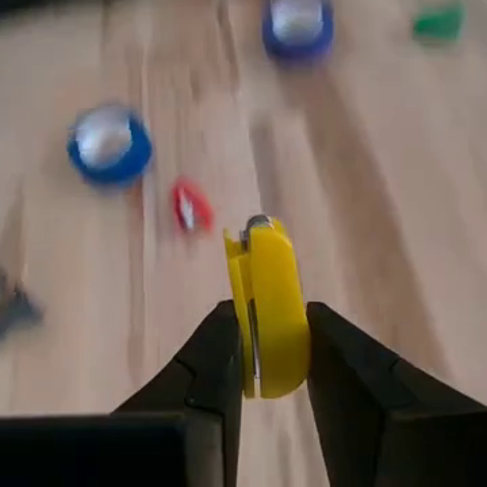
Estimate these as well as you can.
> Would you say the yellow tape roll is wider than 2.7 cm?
No.
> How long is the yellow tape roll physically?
4.0 cm.
